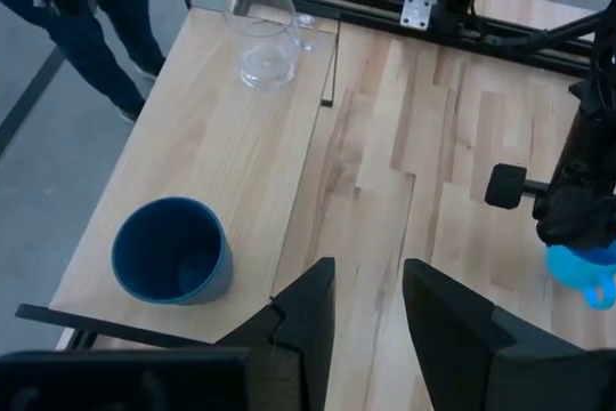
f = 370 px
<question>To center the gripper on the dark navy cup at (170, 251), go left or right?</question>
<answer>left</answer>
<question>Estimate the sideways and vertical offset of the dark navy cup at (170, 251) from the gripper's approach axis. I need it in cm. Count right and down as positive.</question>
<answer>-16.0, 9.2</answer>
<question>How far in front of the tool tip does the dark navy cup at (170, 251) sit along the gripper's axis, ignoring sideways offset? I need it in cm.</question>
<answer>19.9</answer>
